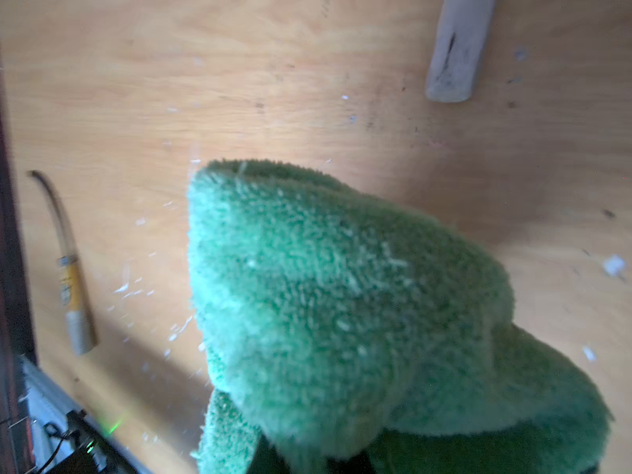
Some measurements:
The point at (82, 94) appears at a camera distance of 310 mm.
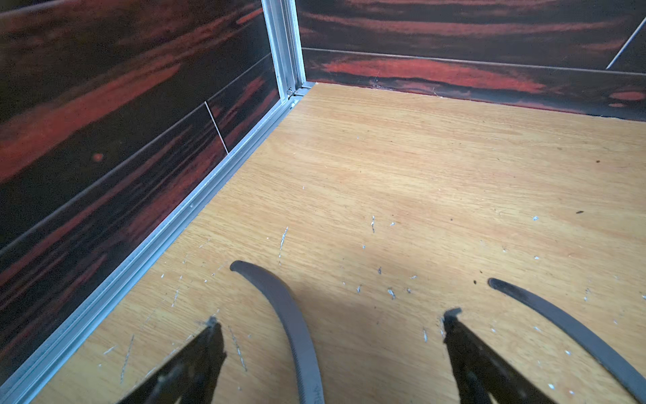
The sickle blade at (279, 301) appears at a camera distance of 177 mm.
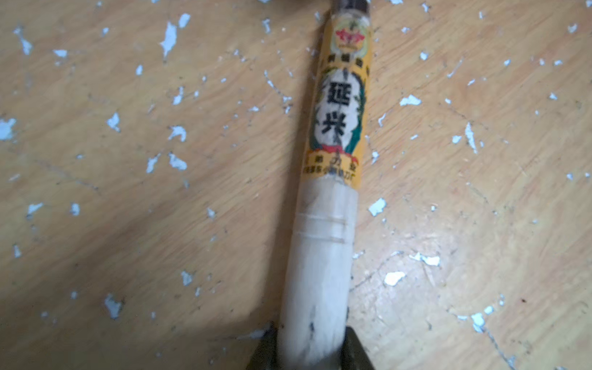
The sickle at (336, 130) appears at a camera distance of 92 mm.
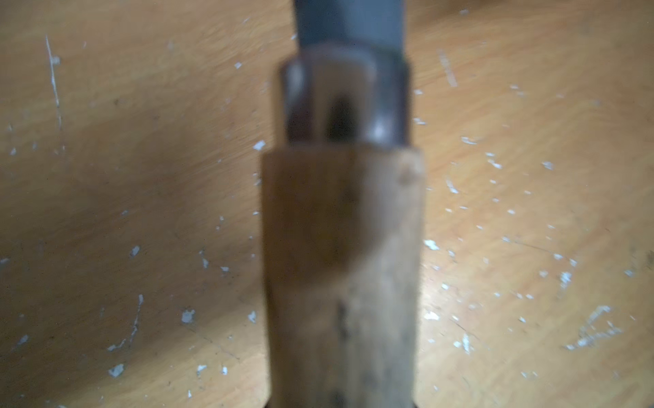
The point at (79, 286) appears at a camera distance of 145 mm.
